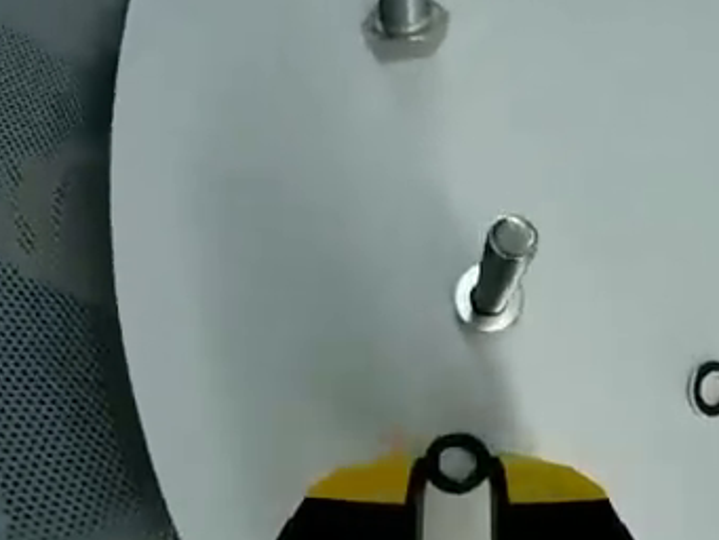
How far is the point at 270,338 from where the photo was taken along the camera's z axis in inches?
5.70

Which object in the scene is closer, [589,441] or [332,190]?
[589,441]

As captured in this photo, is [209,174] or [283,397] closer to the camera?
[283,397]

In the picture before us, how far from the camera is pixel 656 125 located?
0.137 metres

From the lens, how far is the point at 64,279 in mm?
172

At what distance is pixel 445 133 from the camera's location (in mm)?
152

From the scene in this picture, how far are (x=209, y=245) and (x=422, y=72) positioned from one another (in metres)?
0.104

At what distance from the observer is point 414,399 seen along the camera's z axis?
0.131m

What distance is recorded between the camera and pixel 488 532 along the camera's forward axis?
0.380ft

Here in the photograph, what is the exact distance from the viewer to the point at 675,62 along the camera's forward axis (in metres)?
0.143

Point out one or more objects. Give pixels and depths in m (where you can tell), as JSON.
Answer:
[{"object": "loose washer", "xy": [711, 387], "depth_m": 0.110}, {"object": "small threaded stud", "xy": [496, 273]}, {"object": "small dark washer", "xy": [456, 465], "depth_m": 0.123}]

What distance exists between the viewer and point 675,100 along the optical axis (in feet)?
0.454

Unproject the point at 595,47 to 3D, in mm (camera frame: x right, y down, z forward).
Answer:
(95, -94, 151)

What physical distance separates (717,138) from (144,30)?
0.292 meters

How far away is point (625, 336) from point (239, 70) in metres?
0.186

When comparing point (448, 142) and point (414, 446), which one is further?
point (448, 142)

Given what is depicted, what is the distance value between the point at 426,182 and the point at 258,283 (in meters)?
0.067

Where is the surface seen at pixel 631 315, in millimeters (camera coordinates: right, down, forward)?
(86, 15, 123)
